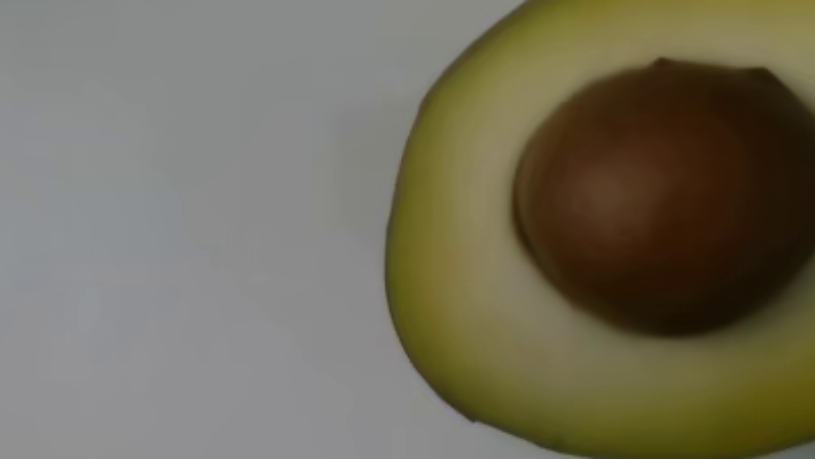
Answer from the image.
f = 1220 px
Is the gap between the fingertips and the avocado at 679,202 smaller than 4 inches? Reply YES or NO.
YES.
